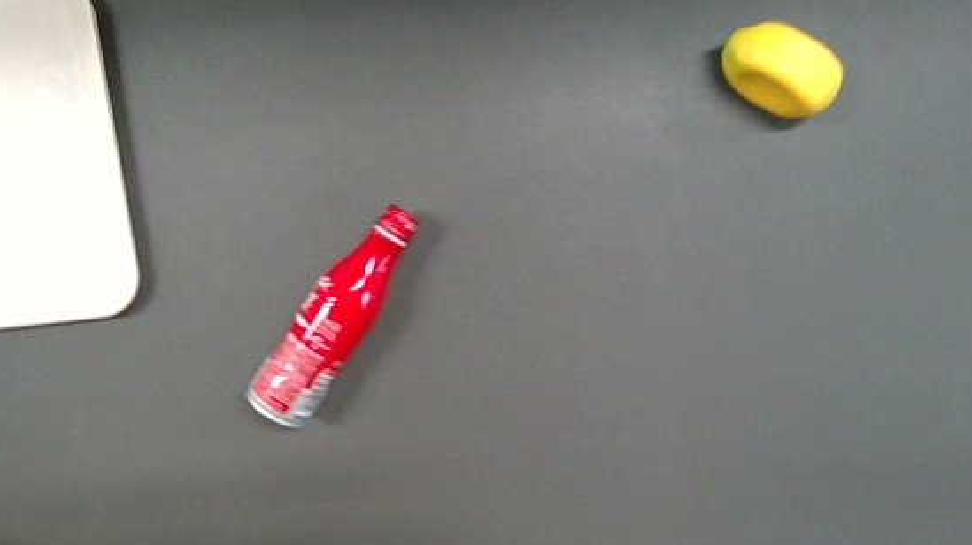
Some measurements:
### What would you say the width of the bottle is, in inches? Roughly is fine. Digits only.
2

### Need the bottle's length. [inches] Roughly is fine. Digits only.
7

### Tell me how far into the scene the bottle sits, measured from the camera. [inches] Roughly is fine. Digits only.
20

